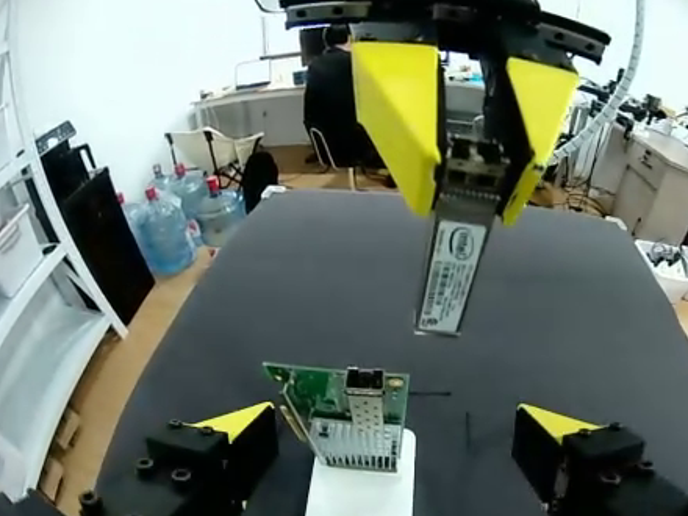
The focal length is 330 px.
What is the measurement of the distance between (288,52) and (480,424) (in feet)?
10.509

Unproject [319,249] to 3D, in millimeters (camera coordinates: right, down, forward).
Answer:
(-34, -12, 459)

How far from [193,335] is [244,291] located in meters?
0.088

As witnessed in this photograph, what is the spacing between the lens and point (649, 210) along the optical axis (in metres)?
1.185

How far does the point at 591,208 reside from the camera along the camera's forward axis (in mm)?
1863

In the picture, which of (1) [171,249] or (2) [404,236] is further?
(1) [171,249]

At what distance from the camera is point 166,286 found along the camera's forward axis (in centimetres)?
161.8

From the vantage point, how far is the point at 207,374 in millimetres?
309

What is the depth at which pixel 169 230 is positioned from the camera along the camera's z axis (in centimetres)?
156.3

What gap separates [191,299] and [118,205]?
1.349 m

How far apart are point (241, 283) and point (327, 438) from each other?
0.925ft

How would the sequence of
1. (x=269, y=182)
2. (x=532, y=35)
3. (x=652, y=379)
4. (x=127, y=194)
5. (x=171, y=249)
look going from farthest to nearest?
(x=269, y=182), (x=127, y=194), (x=171, y=249), (x=652, y=379), (x=532, y=35)

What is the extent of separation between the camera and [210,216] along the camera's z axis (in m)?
1.454

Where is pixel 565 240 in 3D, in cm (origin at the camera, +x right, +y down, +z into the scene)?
(34.6, -3.6, 43.5)

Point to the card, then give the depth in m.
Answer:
[333, 382], 0.140 m

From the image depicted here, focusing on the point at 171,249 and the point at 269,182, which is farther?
the point at 269,182

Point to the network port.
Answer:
[365,402]

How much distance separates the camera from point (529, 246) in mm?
429

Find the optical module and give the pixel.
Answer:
(447, 274)

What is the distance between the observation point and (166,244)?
159.2 centimetres
